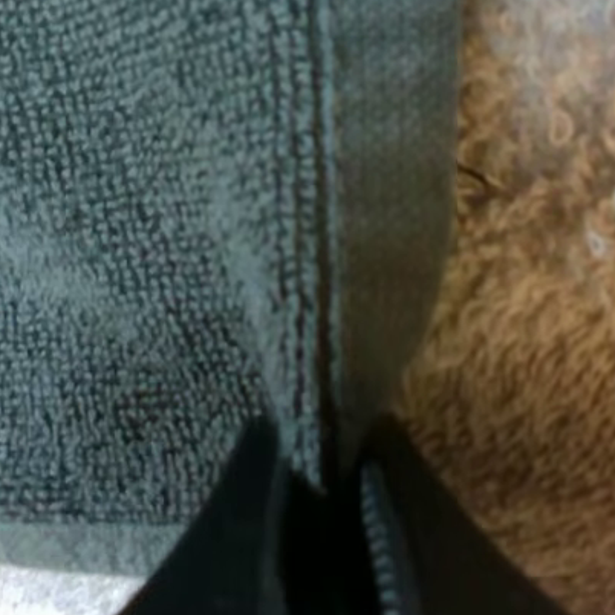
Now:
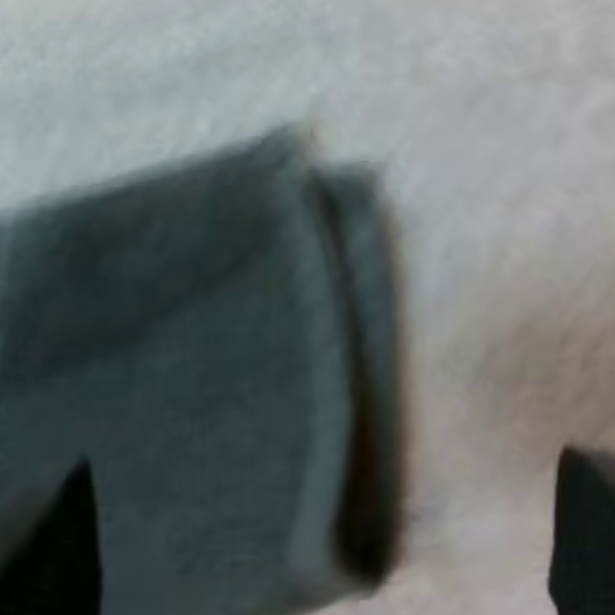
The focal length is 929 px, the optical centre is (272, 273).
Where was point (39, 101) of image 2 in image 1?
out of view
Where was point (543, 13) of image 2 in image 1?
out of view
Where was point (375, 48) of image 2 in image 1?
out of view
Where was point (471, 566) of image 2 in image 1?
out of view
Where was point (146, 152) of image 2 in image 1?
out of view
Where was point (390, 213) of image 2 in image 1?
out of view
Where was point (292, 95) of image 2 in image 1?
out of view
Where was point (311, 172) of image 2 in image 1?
out of view
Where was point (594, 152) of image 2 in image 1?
out of view
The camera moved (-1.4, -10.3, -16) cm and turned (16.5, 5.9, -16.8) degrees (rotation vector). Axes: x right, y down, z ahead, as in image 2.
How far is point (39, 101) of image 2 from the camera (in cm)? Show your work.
Same point in image 1: out of view, so can't triangulate
Depth ~ 31.7 cm
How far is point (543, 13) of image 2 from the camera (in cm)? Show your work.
Same point in image 1: out of view, so can't triangulate
Depth ~ 26.8 cm
